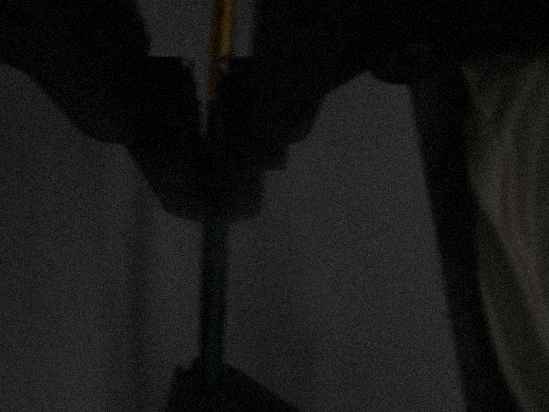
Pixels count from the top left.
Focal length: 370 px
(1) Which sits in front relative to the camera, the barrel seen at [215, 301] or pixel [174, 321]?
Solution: The closer one is the barrel seen at [215, 301].
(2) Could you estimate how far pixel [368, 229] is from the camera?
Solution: Maybe 19.8 centimetres.
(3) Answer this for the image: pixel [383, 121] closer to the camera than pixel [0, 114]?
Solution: No
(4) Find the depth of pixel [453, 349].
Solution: It's roughly 19.9 centimetres from the lens.
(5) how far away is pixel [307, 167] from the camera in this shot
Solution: Approximately 19.5 centimetres.
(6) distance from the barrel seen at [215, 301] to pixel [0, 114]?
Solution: It comes to 14.5 centimetres.
